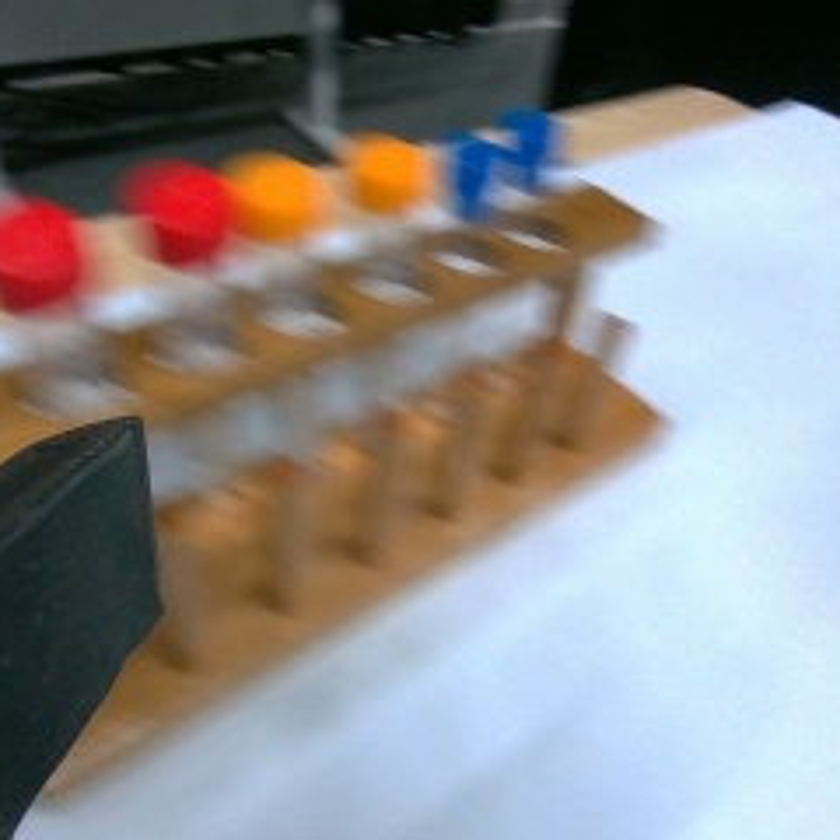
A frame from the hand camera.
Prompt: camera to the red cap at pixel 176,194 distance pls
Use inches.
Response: 6.0

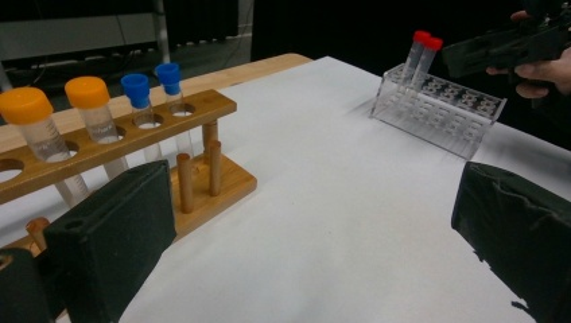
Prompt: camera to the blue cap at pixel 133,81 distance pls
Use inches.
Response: 7.8

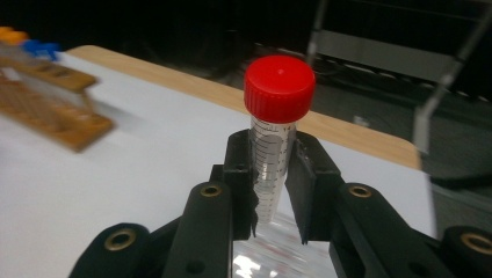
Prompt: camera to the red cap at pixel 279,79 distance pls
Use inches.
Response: 2.3

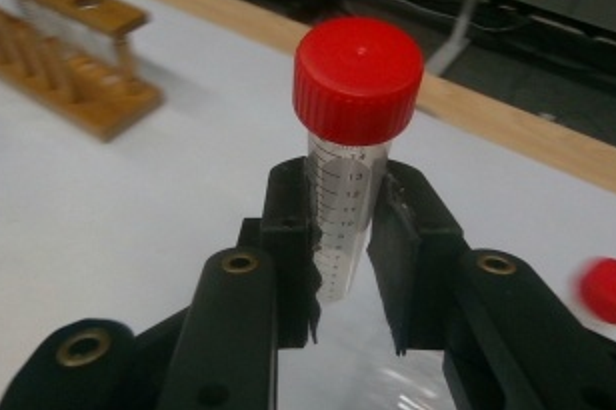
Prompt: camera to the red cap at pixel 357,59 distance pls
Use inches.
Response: 2.2

